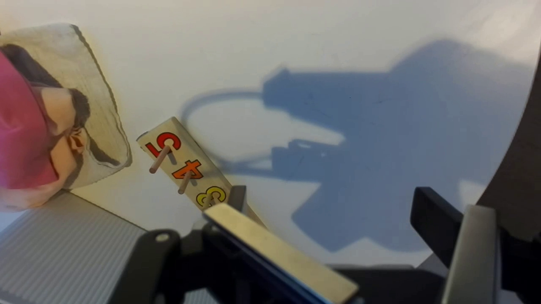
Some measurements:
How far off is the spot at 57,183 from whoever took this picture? 36.4 cm.
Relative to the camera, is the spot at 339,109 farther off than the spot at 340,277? Yes.
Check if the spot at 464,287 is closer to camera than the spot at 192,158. Yes.
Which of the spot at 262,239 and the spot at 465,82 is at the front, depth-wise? The spot at 262,239.
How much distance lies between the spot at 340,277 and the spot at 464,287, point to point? 3.0 cm.
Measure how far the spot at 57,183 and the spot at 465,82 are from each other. 47.2 cm.
